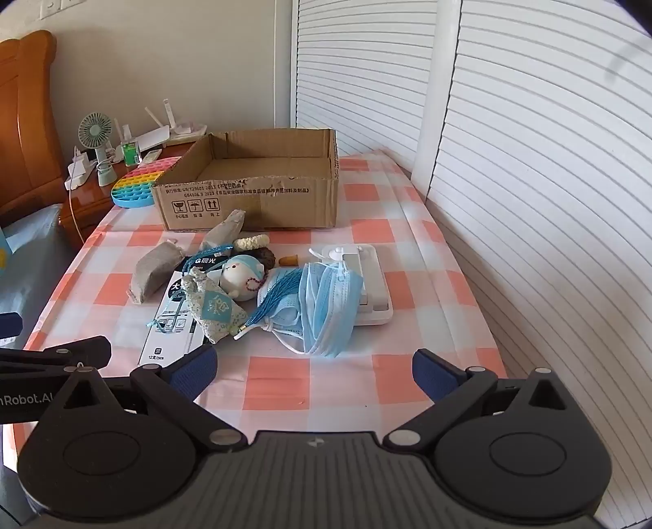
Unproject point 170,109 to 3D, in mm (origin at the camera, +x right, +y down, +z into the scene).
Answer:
(-475, -555, 797)

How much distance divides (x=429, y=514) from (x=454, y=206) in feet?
1.684

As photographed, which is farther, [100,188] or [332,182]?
[100,188]

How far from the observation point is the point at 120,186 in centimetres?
51.3

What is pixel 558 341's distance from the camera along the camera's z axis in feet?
1.081

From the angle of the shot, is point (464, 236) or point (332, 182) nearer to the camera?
point (332, 182)

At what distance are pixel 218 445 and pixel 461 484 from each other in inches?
1.87

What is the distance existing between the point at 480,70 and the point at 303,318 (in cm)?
42.2

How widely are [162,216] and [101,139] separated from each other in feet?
1.674

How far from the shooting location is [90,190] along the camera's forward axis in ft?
2.169

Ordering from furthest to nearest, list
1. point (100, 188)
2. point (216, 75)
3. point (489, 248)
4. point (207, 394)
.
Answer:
point (216, 75), point (100, 188), point (489, 248), point (207, 394)

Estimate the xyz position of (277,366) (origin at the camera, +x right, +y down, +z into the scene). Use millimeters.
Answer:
(-35, 79, 266)

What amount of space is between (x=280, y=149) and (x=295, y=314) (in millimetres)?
417

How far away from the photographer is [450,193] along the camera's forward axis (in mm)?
470

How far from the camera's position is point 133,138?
716mm

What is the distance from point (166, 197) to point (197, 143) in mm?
189

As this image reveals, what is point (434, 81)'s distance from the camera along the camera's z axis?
1.310 feet

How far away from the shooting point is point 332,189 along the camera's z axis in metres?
0.365

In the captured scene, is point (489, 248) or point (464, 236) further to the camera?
point (464, 236)

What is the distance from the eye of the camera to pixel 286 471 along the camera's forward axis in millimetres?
47

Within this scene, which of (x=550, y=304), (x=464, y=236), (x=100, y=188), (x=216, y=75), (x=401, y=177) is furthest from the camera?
(x=216, y=75)

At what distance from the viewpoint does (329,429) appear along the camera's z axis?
0.219m

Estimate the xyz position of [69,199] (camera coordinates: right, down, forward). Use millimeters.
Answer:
(-643, -208, 578)
